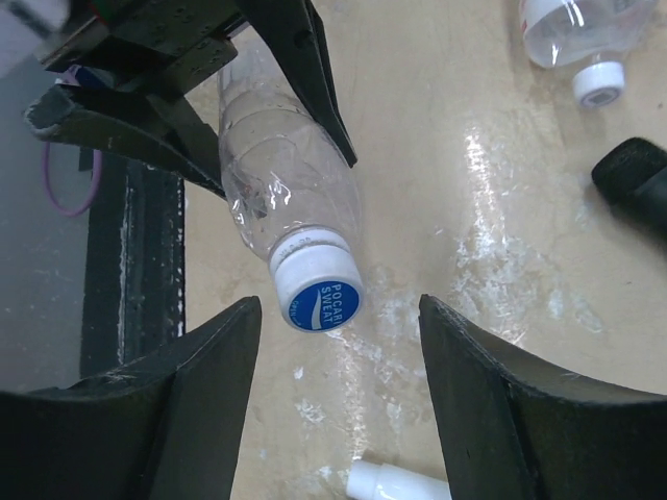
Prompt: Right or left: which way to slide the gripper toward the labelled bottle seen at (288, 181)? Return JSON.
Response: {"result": "left"}

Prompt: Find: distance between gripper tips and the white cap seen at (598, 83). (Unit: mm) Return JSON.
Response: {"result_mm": 249}

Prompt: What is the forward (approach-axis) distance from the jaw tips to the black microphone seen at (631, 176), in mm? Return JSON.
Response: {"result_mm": 126}

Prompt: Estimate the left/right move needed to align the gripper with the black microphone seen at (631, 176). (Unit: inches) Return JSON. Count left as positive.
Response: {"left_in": -7.4}

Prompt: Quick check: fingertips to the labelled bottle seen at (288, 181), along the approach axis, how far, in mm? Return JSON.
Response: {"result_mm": 43}

